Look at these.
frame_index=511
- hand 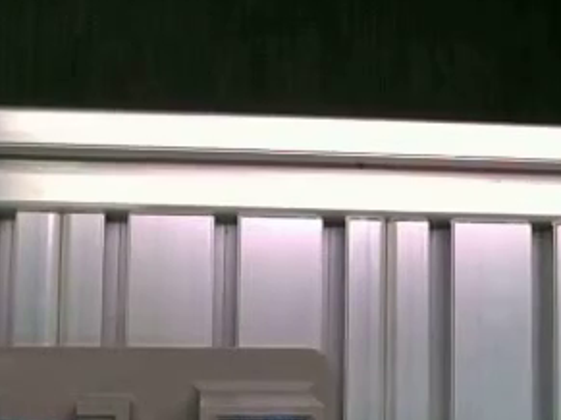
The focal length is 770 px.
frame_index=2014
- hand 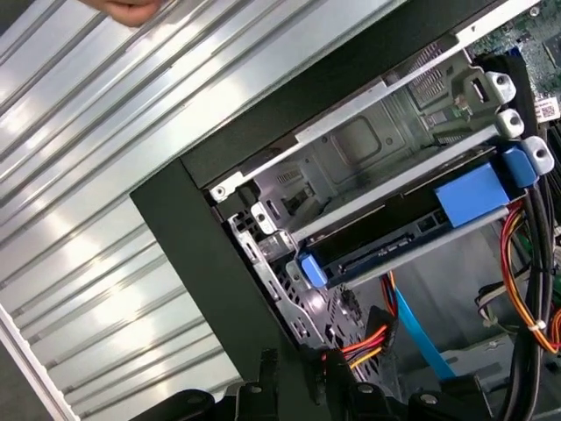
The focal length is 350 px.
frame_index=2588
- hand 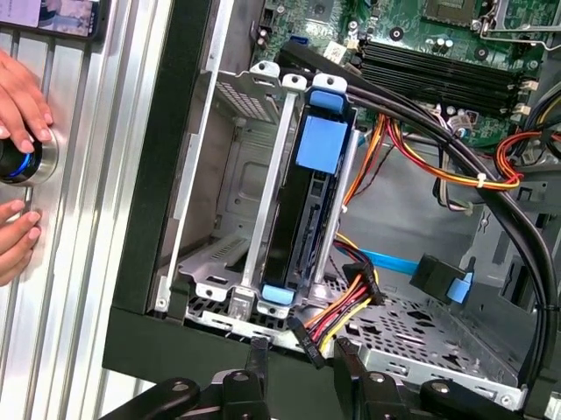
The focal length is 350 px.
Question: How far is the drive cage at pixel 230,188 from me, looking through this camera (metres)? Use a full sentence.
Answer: Along the camera's viewing axis, the drive cage at pixel 230,188 is 0.340 m out.

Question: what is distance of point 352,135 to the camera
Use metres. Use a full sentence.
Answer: The camera's distance to point 352,135 comes out to 0.187 m.

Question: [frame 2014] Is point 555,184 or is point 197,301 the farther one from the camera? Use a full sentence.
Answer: Of point 555,184 and point 197,301, the camera is farther from point 555,184.

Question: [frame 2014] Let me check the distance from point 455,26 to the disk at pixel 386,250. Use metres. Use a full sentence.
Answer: The 3D distance between point 455,26 and the disk at pixel 386,250 comes to 0.101 m.

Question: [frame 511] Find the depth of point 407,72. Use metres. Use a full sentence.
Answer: Seen from the camera, point 407,72 lies at a depth of 1.133 m.

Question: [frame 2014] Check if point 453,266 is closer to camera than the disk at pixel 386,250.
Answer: No.

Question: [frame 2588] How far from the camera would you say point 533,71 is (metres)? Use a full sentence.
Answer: Point 533,71 is at a depth of 0.294 m.

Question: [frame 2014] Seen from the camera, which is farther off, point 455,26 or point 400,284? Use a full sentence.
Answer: Between point 455,26 and point 400,284, the object deeper in the scene is point 400,284.

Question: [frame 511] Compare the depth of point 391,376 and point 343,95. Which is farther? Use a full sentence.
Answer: Looking at point 391,376 and point 343,95, the one further back is point 343,95.

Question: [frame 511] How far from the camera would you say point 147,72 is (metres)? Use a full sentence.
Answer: The estimated depth of point 147,72 from the camera is 1.103 m.

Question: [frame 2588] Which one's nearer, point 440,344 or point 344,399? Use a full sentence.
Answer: Between point 440,344 and point 344,399, the one more in the foreground is point 344,399.

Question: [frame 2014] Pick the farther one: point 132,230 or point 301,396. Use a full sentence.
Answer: Of the pair point 132,230 and point 301,396, the one farther out is point 132,230.

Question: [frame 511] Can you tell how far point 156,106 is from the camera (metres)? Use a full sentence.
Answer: Point 156,106 sits 1.099 m from the camera.

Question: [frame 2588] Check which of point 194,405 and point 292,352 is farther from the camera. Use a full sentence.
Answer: Between point 194,405 and point 292,352, the object deeper in the scene is point 292,352.

